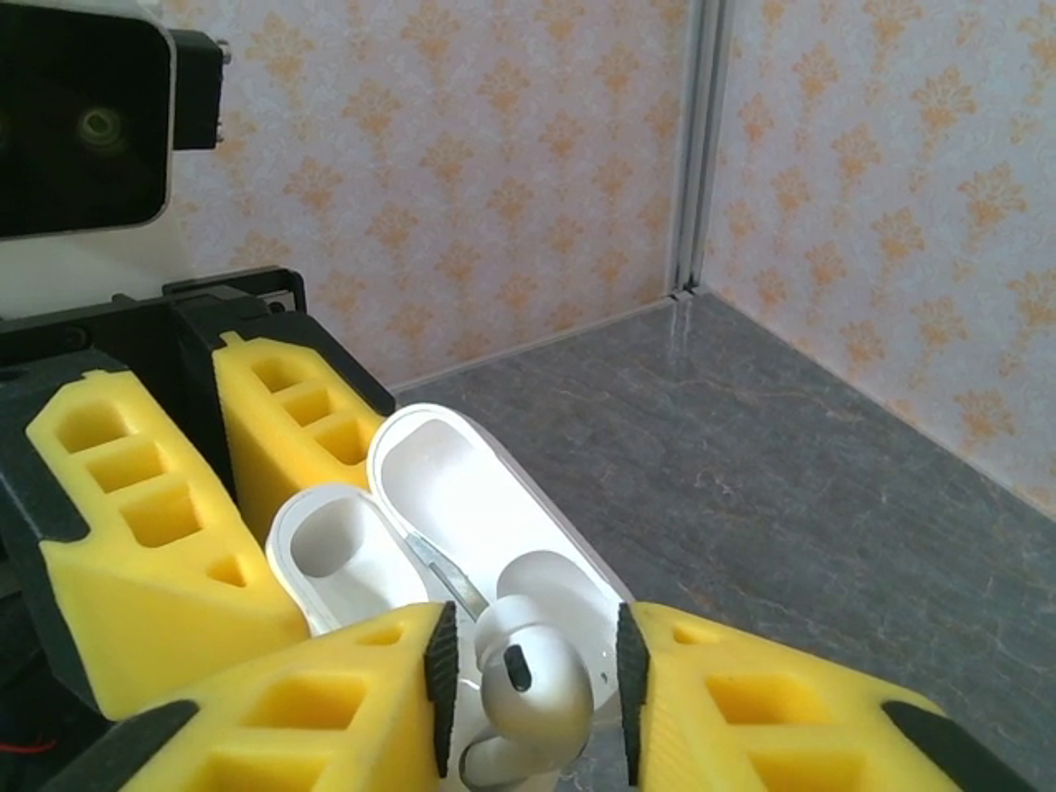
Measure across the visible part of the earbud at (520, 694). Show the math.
Actual size ~ 1.6 cm
Endpoints: (480, 690), (593, 703)
Apparent size = sqrt((593 - 480)**2 + (703 - 690)**2) = 114 px
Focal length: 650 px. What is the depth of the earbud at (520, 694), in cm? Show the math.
Distance from the camera = focal length * actual size / apparent size = 650 * 1.6 / 114 = 9.1 cm
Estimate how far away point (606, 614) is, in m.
0.10
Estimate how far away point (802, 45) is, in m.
0.67
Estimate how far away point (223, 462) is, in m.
0.14
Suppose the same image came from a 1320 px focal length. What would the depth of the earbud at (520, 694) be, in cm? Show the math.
Distance from the camera = focal length * actual size / apparent size = 1320 * 1.6 / 114 = 18.5 cm
